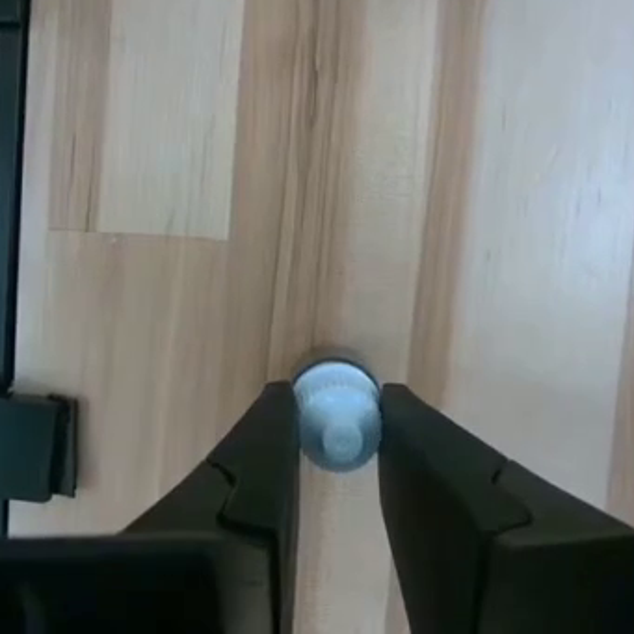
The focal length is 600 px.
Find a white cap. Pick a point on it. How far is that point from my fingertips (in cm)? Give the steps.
Where the fingertips would meet: pixel (335, 406), depth ≈ 10.9 cm
White cap: pixel (335, 389), depth ≈ 10.3 cm
Ahead = object depth − fingertip depth = 10.3 − 10.9 = -0.6 cm
Right of the fingertips ≈ -0.1 cm
Down from the fingertips ≈ -0.4 cm
Distance = √(ahead² + right² + down²) = √((-0.6)² + (-0.1)² + (-0.4)²) = 0.7 cm
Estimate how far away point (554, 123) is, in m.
0.127
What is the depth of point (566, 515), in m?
0.061
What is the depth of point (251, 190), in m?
0.140
